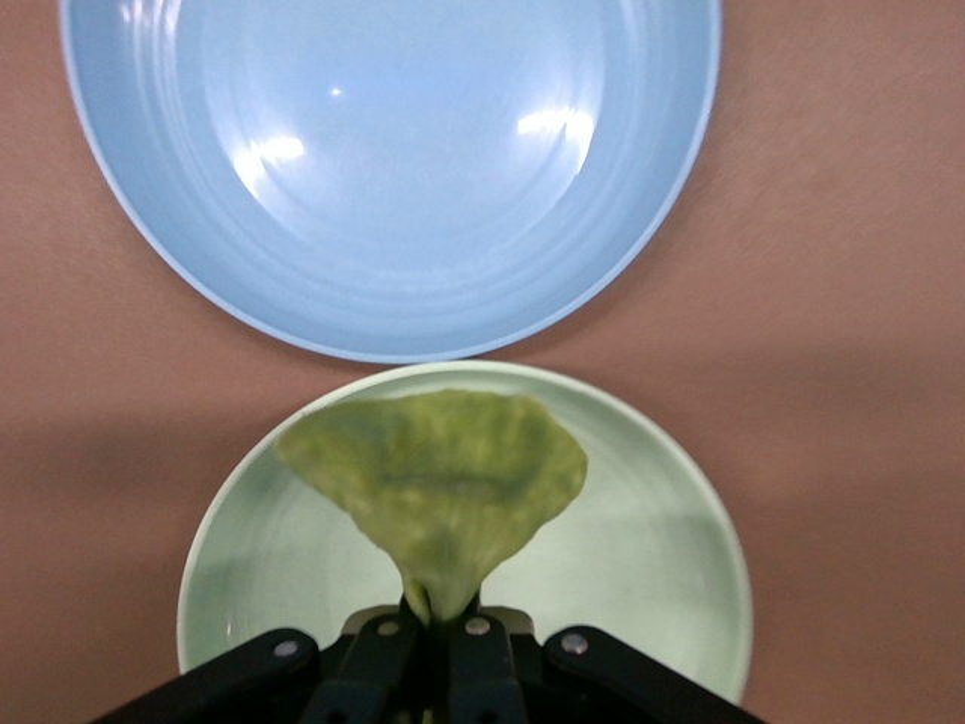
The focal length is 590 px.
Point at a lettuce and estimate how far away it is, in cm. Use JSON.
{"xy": [438, 483], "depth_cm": 14.7}
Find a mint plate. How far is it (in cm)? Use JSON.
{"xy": [650, 558], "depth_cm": 21.5}
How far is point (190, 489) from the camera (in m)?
0.215
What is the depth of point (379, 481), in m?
0.146
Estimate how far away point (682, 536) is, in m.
0.207
